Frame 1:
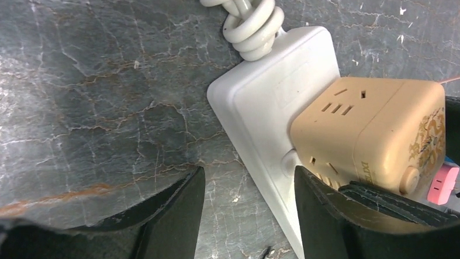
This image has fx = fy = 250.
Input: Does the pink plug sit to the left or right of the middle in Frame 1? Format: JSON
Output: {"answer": "right"}
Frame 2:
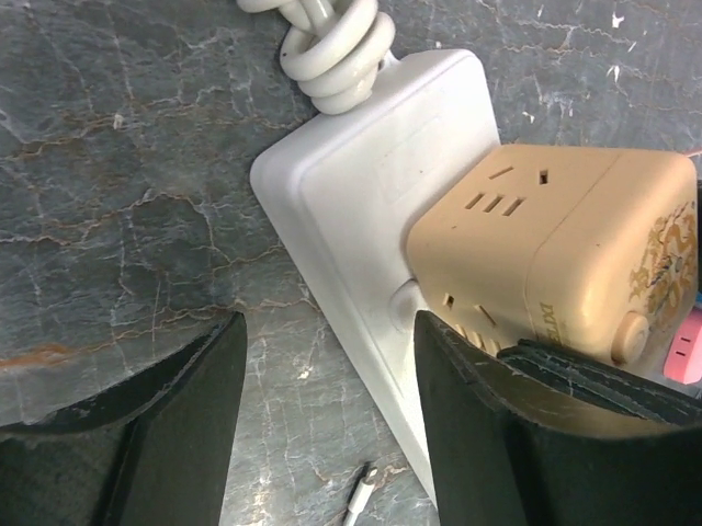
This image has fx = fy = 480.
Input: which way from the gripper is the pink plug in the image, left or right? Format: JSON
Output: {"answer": "right"}
